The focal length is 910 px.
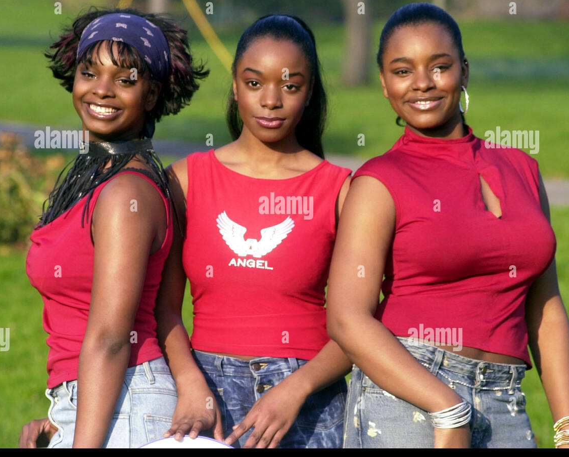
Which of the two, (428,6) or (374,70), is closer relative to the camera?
(428,6)

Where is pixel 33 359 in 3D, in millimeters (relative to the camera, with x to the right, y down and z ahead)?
(-1689, 879, 6142)

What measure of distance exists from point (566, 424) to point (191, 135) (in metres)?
15.1

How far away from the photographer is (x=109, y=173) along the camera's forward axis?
103 inches

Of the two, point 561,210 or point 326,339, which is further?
point 561,210

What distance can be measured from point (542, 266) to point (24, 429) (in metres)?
1.68

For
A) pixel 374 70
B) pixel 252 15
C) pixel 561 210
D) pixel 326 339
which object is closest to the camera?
pixel 326 339

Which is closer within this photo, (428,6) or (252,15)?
(428,6)

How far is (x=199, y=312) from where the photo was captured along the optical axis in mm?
2854

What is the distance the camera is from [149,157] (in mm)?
2712

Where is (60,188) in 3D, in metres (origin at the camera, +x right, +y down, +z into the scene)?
(-0.67, -0.12, 2.75)

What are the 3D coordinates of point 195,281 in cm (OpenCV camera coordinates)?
(-27, 16, 283)

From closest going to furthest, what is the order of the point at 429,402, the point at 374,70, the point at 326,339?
the point at 429,402 → the point at 326,339 → the point at 374,70

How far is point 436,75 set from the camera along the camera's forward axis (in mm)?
2615

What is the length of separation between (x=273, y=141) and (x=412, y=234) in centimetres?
66

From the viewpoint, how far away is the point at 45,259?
2.55 meters

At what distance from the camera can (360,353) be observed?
95.6 inches

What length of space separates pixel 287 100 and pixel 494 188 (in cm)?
70

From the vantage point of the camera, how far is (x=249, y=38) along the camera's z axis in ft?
9.62

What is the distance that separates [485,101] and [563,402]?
850 inches

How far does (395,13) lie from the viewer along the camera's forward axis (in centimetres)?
271

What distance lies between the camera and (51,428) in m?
2.85

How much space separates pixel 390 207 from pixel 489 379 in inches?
21.4
